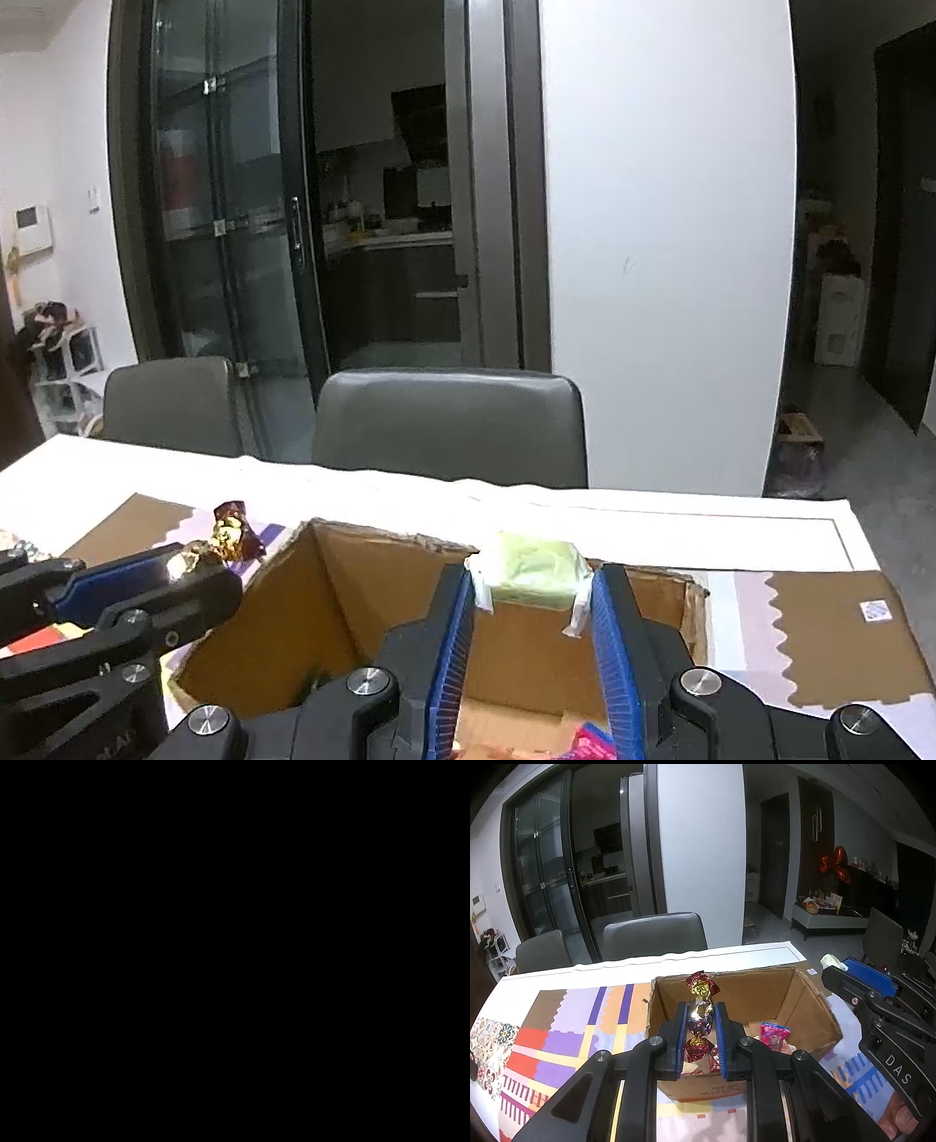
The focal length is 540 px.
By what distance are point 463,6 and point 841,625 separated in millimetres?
1665

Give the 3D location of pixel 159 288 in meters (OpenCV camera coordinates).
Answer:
(-1.179, -0.371, 1.803)

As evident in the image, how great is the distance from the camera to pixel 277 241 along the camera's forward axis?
5.273 feet

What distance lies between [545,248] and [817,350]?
2531mm

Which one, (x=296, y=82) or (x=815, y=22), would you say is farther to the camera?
(x=815, y=22)

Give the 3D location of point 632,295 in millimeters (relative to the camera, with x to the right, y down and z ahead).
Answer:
(386, -207, 1233)

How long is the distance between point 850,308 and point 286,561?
3450mm

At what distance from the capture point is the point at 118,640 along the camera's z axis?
104 mm

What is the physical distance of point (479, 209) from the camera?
58.10 inches

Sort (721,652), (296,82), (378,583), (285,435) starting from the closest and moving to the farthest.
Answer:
(378,583) → (721,652) → (296,82) → (285,435)

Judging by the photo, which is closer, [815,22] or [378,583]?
[378,583]

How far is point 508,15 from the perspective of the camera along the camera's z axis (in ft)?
3.553

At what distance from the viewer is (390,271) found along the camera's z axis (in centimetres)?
353.0

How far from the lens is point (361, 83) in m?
3.250

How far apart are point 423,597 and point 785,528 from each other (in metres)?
0.401

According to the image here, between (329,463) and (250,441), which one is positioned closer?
(329,463)

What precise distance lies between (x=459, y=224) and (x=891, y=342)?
2.514m

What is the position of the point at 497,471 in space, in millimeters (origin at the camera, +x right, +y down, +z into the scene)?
(35, 112, 654)

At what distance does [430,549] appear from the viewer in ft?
0.944

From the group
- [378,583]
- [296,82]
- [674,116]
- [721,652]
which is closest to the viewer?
[378,583]

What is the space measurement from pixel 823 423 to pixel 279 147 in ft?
8.281

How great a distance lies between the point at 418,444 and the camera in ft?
2.263

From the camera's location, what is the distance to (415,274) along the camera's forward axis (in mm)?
3492
